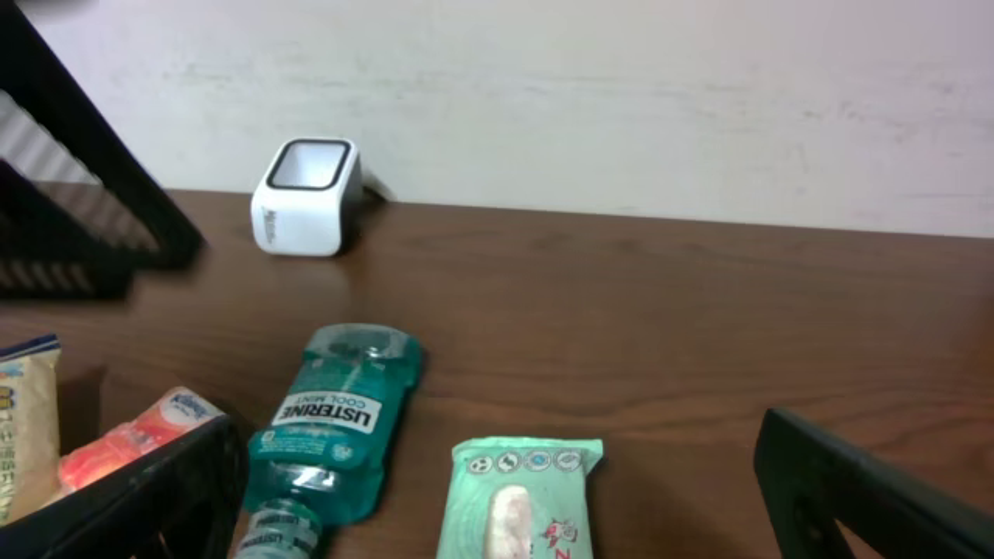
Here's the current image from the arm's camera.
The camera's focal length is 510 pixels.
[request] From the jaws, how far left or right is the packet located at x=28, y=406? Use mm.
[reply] My estimate is 256 mm to the left.
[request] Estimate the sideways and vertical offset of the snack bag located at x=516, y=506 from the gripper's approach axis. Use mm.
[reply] To center the snack bag located at x=516, y=506 on the tool axis, the gripper moves 11 mm to the right and 121 mm down.
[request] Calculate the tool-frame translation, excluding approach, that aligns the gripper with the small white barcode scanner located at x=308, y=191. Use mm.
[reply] It's 178 mm to the left and 53 mm down in the gripper's frame.
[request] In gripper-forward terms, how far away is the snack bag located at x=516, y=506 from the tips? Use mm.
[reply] The snack bag located at x=516, y=506 is 95 mm ahead.
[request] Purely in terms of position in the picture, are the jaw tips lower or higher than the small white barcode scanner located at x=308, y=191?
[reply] In the picture, the jaw tips appear lower than the small white barcode scanner located at x=308, y=191.
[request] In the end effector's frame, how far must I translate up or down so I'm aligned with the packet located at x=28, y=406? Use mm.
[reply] The up/down move of the end effector in its own frame that lines it up with the packet located at x=28, y=406 is 107 mm down.
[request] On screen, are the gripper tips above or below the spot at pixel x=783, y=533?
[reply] In the picture, the gripper tips are above the spot at pixel x=783, y=533.
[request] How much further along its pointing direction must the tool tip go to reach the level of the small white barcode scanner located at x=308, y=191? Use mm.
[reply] Around 396 mm to go.
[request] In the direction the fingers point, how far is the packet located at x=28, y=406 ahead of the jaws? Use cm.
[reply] Approx. 14.6 cm.
